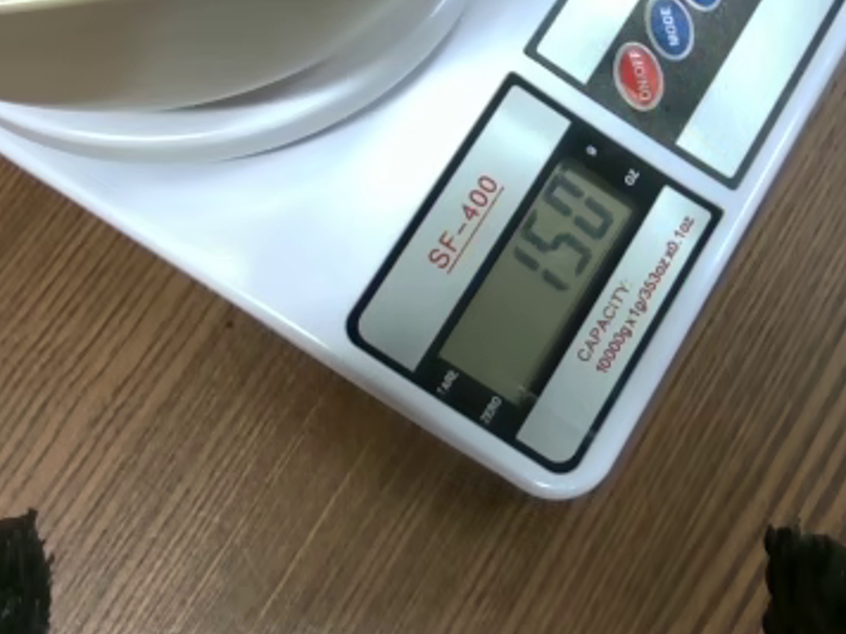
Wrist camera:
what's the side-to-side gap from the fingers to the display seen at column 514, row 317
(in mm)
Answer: right by 19mm
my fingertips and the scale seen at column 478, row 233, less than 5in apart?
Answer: yes
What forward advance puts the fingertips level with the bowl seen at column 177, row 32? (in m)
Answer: 0.029m
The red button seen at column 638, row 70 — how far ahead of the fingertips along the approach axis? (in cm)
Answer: 10.5cm
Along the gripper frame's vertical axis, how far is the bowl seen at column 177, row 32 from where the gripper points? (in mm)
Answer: up by 59mm
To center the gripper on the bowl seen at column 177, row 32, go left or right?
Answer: left
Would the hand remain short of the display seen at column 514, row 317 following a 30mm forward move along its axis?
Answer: yes
